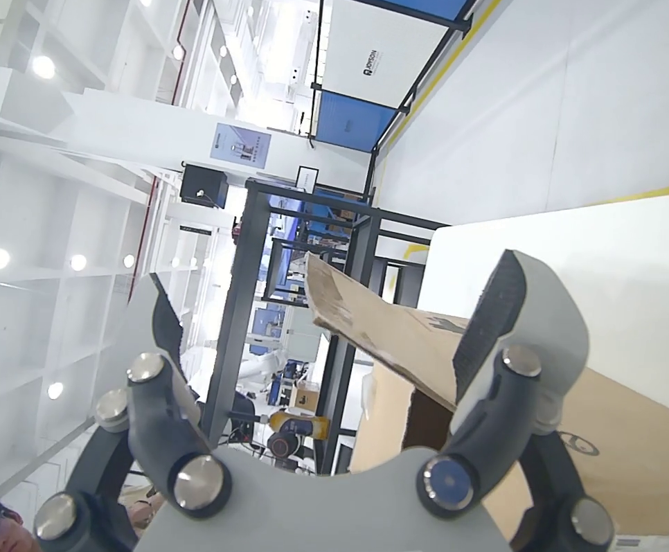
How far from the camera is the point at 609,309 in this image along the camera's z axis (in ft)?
0.956

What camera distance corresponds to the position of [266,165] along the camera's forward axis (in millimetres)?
3494

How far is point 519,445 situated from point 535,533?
20 millimetres

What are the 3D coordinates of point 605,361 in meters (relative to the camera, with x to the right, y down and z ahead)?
(0.234, 0.077, 0.288)

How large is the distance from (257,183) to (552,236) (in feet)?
2.124

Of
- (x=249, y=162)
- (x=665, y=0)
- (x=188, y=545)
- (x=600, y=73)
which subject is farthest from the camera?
(x=249, y=162)

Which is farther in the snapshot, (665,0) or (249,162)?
(249,162)

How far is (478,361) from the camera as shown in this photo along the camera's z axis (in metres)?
0.083

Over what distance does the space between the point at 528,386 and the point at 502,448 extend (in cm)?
1.4

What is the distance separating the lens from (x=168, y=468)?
2.54 inches

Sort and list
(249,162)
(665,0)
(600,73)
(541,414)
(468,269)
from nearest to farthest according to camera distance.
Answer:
1. (541,414)
2. (468,269)
3. (665,0)
4. (600,73)
5. (249,162)

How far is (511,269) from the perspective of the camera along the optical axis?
9.0 centimetres

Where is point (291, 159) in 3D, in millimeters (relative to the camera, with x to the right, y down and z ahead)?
(-499, -1197, 3494)

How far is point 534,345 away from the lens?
0.077m

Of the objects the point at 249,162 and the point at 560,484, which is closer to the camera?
the point at 560,484

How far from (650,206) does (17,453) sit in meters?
5.820

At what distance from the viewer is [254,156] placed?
11.405ft

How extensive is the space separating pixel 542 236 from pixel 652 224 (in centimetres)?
13.7

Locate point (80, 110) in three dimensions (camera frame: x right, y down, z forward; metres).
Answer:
(-2.722, -1.720, 3.302)

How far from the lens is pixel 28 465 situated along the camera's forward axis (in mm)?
3992

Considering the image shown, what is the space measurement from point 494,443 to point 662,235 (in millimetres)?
299

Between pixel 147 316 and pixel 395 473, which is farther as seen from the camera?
pixel 147 316

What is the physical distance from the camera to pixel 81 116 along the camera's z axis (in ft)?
10.886
